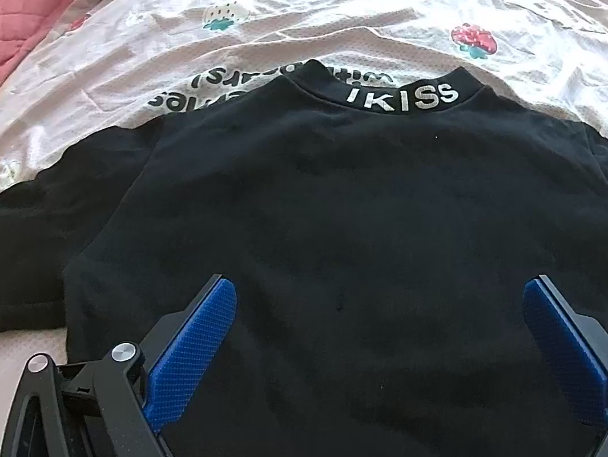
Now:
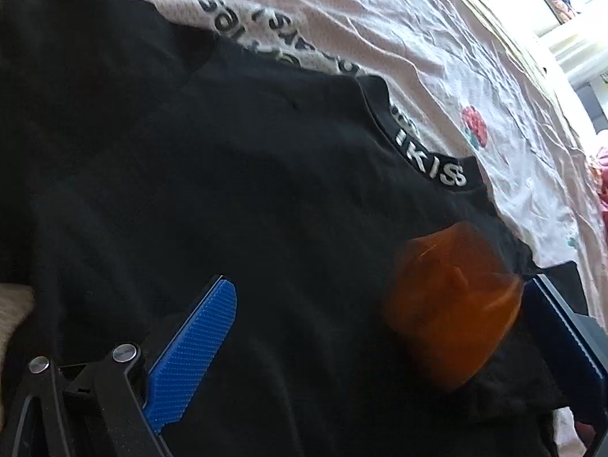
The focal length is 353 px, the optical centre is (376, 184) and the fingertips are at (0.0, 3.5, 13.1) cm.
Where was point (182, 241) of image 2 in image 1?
[163, 258]
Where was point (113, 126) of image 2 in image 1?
[107, 209]
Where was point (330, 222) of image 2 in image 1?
[283, 198]
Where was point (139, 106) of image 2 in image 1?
[120, 188]
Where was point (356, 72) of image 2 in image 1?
[295, 68]
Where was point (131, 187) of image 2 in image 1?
[124, 238]
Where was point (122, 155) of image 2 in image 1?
[115, 222]
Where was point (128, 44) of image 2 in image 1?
[106, 158]
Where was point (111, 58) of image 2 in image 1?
[96, 172]
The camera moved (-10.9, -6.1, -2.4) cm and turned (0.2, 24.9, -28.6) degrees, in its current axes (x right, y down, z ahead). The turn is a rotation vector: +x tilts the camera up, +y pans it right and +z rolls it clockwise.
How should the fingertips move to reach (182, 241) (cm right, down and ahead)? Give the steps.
Match in image 1: (163, 258)
Lens distortion: too large to triangulate
Depth ~ 12.6 cm
Right of the camera ~ -7.8 cm
Down from the camera ~ 2.3 cm
From the fingertips = (right, down, depth) - fingertips = (-7.8, 2.3, 12.6) - (0.0, 3.5, 13.1) = (-7.8, -1.2, -0.5) cm
Between the fingers? no
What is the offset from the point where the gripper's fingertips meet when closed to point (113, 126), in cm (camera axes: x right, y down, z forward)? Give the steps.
Match in image 1: (107, 209)
Lens distortion: too large to triangulate
Depth ~ 11.7 cm
Right of the camera ~ -11.1 cm
Down from the camera ~ -2.4 cm
From the fingertips = (right, down, depth) - fingertips = (-11.1, -2.4, 11.7) - (0.0, 3.5, 13.1) = (-11.1, -5.9, -1.4) cm
Between the fingers? no
